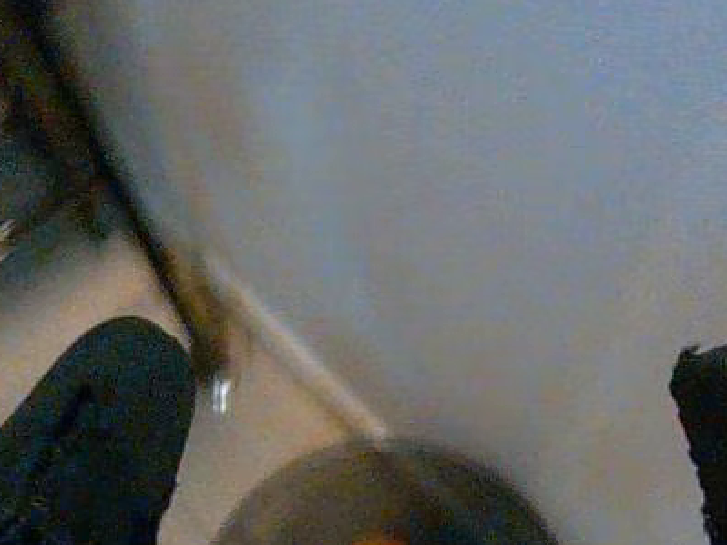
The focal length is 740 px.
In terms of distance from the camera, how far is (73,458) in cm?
7.0

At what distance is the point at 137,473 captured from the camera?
80 millimetres

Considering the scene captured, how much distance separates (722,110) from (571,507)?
29.3 centimetres

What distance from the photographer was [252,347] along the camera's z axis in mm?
812

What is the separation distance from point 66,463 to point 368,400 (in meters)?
0.56

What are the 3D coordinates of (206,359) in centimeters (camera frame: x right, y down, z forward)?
(-17.1, 9.6, 80.9)

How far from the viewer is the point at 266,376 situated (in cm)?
80.8

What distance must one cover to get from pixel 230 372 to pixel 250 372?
0.087 feet

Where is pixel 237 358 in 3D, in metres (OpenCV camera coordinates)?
(-0.138, 0.095, 0.815)

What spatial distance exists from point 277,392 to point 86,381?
73.2cm

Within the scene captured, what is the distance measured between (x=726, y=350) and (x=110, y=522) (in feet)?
0.25

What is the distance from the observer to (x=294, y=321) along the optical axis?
0.65m

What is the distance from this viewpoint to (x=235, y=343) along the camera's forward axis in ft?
2.66

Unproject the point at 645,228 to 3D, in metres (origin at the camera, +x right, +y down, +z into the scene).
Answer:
(0.103, -0.016, 0.267)

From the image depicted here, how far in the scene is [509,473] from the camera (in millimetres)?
477

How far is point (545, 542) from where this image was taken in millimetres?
487

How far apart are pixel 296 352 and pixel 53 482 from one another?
0.67 metres

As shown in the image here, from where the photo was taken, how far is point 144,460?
0.268ft
